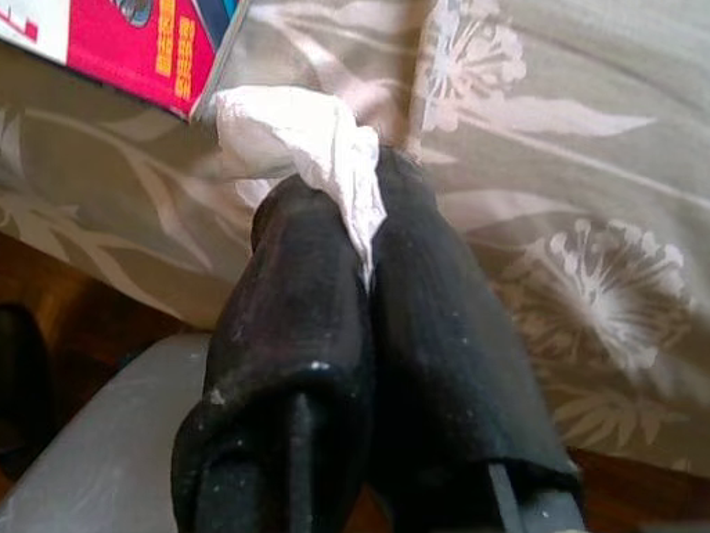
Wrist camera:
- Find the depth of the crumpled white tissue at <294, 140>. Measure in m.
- 0.081m
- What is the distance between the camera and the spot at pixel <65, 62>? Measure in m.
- 0.203m
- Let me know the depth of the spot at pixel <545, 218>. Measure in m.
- 0.240m
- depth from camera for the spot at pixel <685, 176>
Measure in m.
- 0.243m
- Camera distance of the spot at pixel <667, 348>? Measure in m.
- 0.269m
